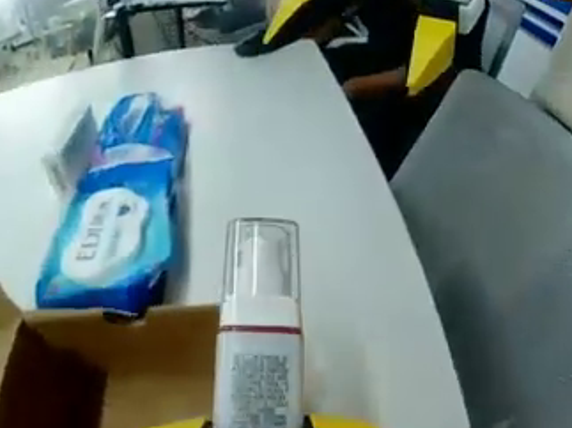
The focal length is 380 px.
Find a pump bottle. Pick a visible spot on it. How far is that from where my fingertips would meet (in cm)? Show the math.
Where the fingertips would meet: at (250, 397), depth ≈ 12.4 cm
Pump bottle: at (257, 388), depth ≈ 10.6 cm
Forward = object depth - fingertip depth = 10.6 - 12.4 = -1.8 cm
Right of the fingertips ≈ 0.2 cm
Down from the fingertips ≈ -1.0 cm
Straight-line distance = sqrt(forward^2 + right^2 + down^2) = sqrt((-1.8)^2 + 0.2^2 + (-1.0)^2) = 2.1 cm
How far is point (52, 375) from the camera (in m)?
0.214
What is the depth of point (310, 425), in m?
0.101
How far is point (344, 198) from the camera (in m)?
0.376
